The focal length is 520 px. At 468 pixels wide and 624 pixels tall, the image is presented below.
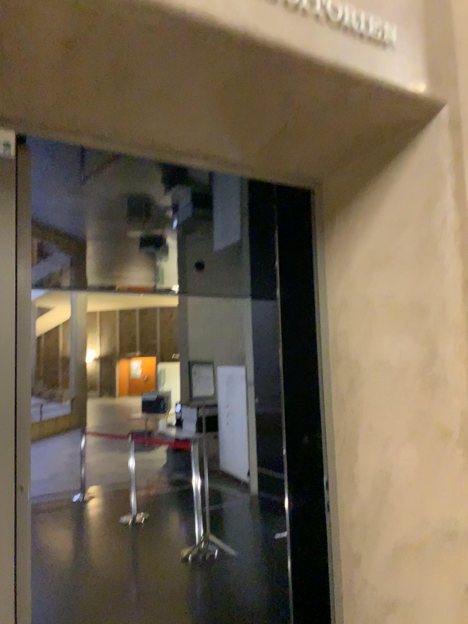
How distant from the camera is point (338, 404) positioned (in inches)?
95.4

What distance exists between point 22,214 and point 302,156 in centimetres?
125

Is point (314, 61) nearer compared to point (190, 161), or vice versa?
point (314, 61)

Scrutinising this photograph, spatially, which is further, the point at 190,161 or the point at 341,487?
the point at 341,487

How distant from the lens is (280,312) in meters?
2.80

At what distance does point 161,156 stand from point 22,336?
913 mm

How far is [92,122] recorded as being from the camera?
6.29 ft

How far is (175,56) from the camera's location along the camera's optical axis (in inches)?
66.3

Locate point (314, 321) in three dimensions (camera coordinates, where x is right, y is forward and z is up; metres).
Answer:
(0.40, 2.51, -0.08)

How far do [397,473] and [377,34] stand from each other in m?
1.75

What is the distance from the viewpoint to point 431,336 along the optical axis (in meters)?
2.13

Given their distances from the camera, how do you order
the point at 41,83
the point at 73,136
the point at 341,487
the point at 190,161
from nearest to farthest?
the point at 41,83 → the point at 73,136 → the point at 190,161 → the point at 341,487

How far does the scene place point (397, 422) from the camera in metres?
2.22

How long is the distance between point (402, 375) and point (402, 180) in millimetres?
845

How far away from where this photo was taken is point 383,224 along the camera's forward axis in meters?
2.31

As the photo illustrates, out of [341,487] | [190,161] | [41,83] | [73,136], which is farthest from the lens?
[341,487]

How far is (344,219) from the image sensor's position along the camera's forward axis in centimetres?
245

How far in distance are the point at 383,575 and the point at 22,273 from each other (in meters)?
1.95

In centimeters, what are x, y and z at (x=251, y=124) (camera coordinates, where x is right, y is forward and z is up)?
(7, 210, 73)

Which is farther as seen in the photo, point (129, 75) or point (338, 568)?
point (338, 568)

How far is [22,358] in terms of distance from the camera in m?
1.85

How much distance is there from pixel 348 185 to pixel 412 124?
0.38 meters

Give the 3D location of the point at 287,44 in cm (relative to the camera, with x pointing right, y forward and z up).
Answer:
(18, 173, 87)
